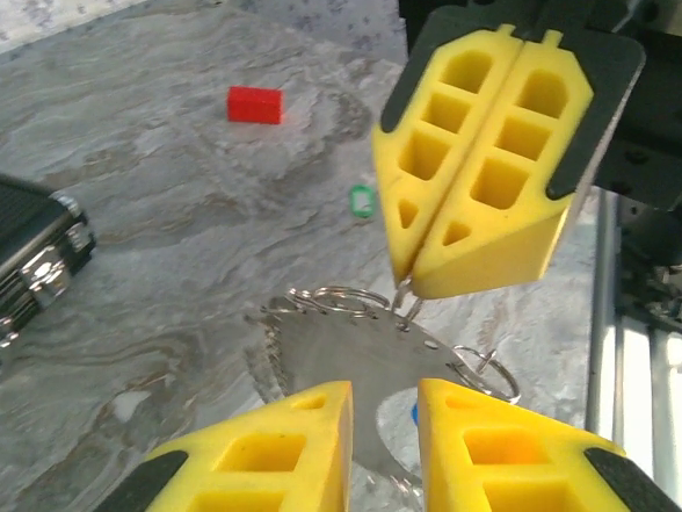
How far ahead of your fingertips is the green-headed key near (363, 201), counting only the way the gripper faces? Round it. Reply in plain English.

Projected onto the approach axis, the distance from the fingertips to the green-headed key near (363, 201) comes to 14 inches.

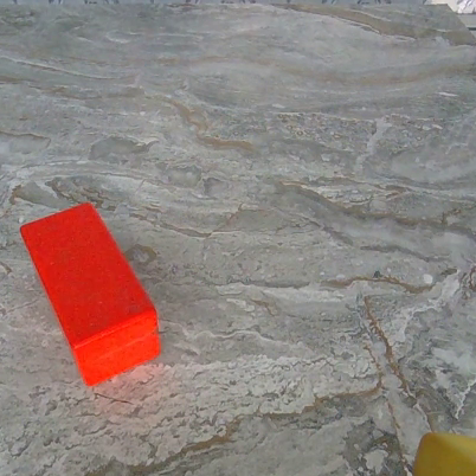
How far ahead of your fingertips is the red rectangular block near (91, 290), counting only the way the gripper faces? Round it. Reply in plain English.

Projected onto the approach axis, the distance from the fingertips to the red rectangular block near (91, 290) comes to 3 inches.

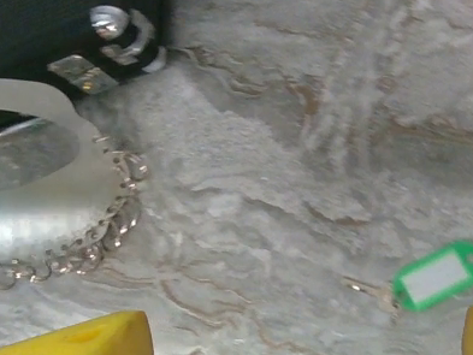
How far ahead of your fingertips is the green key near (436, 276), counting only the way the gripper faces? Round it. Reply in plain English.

Projected onto the approach axis, the distance from the fingertips to the green key near (436, 276) comes to 5 inches.

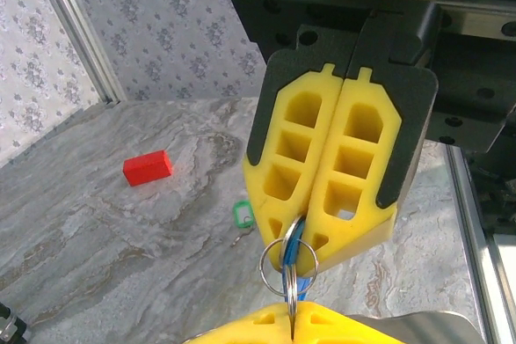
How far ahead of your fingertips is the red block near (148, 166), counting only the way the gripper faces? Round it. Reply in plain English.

Projected onto the approach axis, the distance from the fingertips to the red block near (148, 166) comes to 15 inches.

